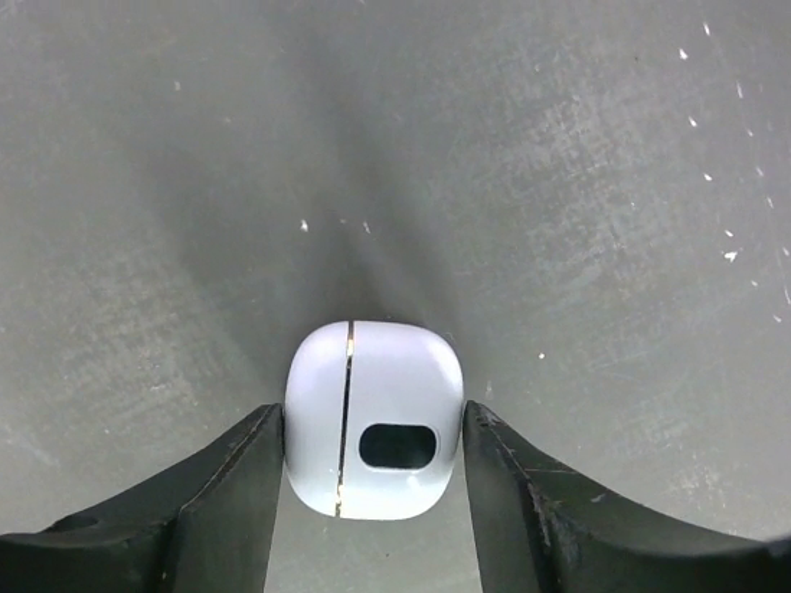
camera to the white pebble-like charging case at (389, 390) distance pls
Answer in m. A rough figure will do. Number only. 0.14
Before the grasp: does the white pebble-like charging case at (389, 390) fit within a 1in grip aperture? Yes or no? No.
